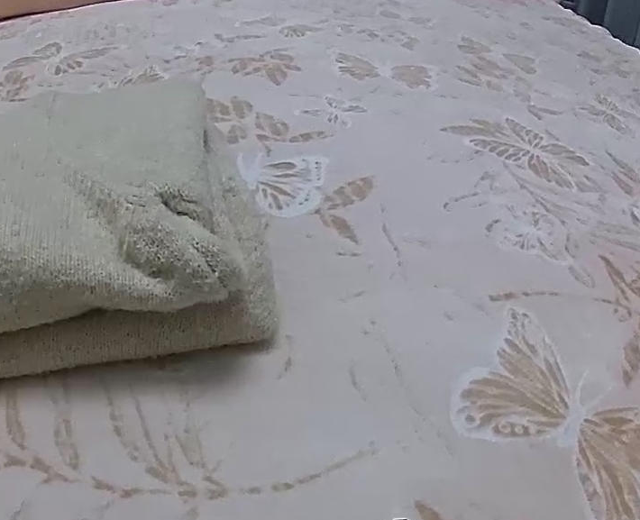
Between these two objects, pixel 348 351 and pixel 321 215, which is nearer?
pixel 348 351

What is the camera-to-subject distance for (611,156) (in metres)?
0.541

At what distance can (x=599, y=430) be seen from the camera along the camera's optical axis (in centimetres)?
24.6

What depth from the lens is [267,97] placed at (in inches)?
20.30

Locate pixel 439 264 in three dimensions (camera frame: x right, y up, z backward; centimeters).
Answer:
(7.1, -0.1, -33.1)

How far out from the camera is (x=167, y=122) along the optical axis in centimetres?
30.7

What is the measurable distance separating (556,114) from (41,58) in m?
0.626

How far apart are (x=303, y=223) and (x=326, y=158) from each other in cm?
9.5

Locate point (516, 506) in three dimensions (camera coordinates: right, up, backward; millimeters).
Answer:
(88, -97, -211)

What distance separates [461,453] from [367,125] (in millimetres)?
324

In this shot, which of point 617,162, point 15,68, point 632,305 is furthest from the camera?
point 15,68

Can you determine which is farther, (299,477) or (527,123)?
(527,123)

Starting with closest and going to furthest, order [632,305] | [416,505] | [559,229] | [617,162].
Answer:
[416,505], [632,305], [559,229], [617,162]

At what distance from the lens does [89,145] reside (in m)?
0.293

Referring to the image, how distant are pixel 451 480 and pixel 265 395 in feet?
0.292

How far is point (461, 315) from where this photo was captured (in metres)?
0.297

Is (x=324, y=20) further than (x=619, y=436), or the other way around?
(x=324, y=20)

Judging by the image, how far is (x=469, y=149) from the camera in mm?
475

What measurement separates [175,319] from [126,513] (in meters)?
0.086

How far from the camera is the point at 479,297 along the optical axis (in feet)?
1.019

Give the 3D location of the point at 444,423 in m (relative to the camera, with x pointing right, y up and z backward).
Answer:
(0.057, -0.069, -0.238)

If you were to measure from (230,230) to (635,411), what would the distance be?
22.7cm

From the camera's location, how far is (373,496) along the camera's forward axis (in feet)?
0.680
